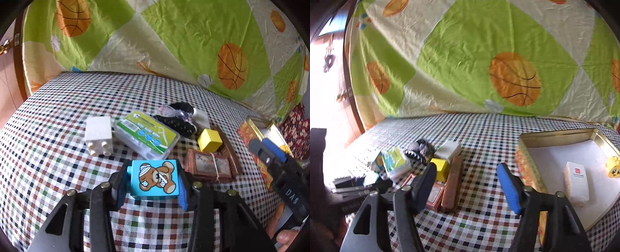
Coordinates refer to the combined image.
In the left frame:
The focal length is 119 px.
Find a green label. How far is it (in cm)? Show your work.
Position in the image: (147, 135)
Edges: (126, 116), (170, 145)
Size in the image = sqrt((170 - 126)**2 + (145 - 116)**2) = 53 px
Actual size ~ 7.1 cm
Depth = focal length * actual size / size in the image = 119 * 7.1 / 53 = 15.9 cm
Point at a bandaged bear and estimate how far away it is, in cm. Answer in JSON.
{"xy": [155, 178], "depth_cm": 9.1}
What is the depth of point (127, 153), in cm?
15.3
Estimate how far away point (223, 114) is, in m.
0.293
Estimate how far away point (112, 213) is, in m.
0.096
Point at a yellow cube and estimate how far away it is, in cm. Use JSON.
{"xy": [209, 140], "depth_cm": 16.2}
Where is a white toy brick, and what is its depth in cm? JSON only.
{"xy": [99, 135], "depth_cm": 12.3}
